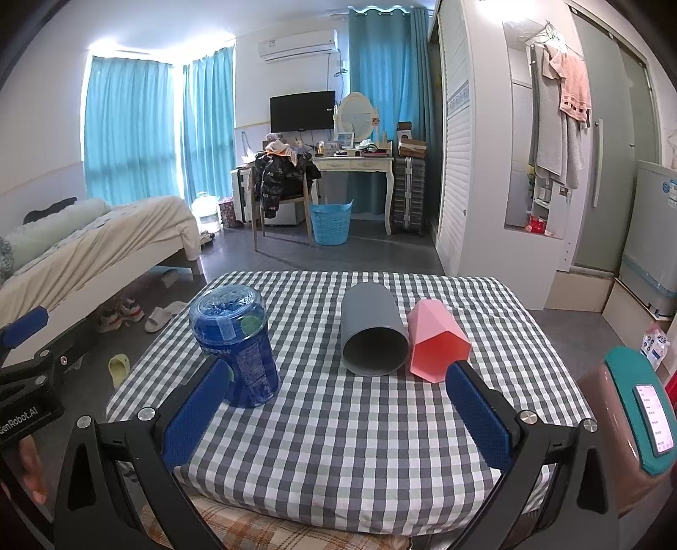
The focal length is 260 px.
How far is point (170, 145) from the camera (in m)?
2.615
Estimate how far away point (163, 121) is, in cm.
235.4
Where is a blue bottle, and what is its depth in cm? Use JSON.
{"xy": [229, 320], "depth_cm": 18.9}
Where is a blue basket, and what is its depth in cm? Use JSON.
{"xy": [330, 218], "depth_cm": 199.3}
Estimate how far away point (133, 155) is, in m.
2.107
